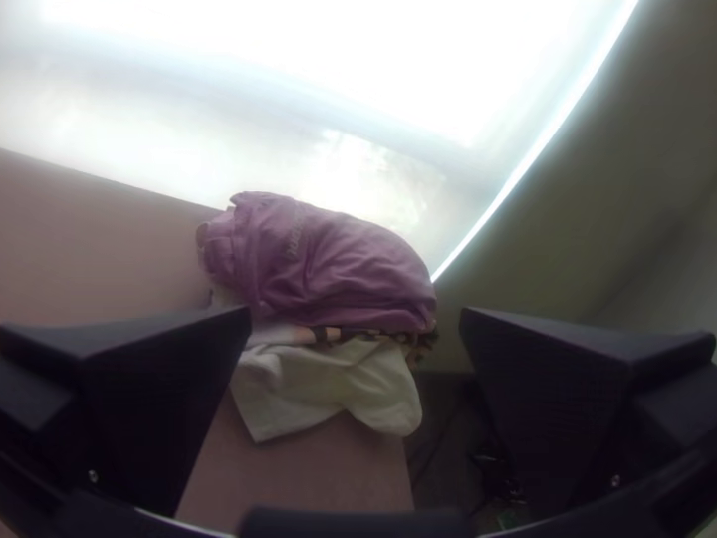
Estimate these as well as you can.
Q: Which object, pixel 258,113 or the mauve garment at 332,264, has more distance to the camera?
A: Pixel 258,113
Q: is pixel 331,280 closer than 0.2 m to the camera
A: No
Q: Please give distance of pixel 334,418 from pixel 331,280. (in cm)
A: 18.3 cm
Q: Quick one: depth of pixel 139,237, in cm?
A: 44.6 cm
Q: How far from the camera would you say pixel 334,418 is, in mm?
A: 416 mm
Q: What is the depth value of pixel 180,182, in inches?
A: 25.3 in
